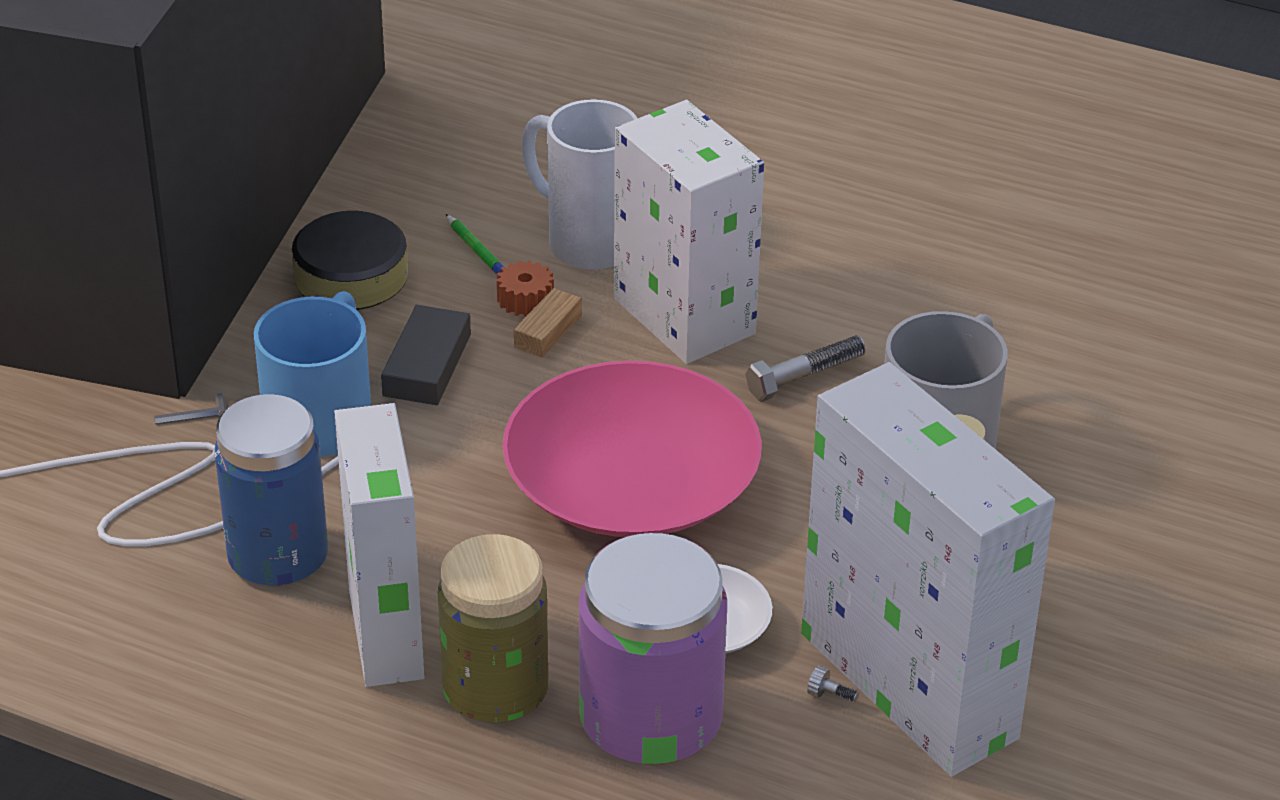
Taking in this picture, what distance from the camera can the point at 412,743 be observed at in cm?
169.5

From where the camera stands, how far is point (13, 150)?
6.013 feet

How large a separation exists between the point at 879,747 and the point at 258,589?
42.2cm

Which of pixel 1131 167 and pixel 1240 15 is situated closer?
pixel 1131 167

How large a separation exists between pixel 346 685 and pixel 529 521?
190 millimetres

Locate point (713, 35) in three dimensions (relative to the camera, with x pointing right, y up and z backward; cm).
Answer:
(6.2, 30.8, -230.9)

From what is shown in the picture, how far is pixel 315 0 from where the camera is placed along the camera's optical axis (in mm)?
2061

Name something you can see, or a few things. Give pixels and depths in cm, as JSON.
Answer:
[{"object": "box", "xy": [923, 566], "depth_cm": 161.1}, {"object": "pen", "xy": [475, 244], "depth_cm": 207.0}]

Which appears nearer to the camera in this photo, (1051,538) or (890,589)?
(890,589)

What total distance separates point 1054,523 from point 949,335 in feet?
0.490

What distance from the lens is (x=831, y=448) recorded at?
1648 millimetres

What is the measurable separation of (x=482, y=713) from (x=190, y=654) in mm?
200

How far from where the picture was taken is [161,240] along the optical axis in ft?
6.081

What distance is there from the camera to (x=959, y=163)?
217.1cm

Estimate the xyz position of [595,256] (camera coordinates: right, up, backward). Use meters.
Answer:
(-0.033, 0.108, -2.054)

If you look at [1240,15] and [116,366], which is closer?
[116,366]

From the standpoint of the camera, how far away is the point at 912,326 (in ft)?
6.156

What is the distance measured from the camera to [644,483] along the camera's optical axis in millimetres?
1873
